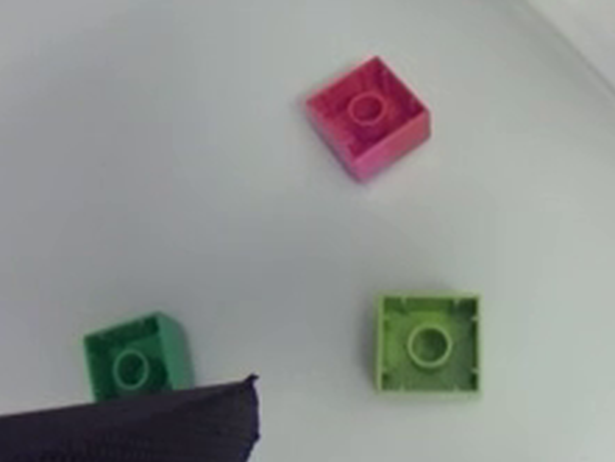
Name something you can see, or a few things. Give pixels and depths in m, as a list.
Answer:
- lime brick [427, 343]: 0.191 m

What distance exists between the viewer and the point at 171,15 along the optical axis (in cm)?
28.1

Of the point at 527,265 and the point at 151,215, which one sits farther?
the point at 151,215

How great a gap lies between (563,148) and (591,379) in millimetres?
87

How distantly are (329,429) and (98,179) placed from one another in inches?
5.46

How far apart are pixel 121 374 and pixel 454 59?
17.3cm

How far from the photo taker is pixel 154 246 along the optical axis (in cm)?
24.0

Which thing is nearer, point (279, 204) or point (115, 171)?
point (279, 204)

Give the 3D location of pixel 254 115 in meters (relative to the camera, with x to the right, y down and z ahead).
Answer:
(-0.022, -0.046, 0.251)

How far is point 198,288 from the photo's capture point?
230 millimetres

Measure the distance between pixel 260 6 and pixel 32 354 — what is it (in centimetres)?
17.6

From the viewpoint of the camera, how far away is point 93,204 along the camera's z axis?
0.25m

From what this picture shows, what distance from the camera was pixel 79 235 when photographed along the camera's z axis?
0.817ft

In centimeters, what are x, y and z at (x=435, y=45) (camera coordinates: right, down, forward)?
(5.0, -7.6, 24.7)

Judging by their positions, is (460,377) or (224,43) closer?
(460,377)

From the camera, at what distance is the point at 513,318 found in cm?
20.3

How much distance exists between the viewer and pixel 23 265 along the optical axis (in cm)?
25.1

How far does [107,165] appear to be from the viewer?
0.26 m
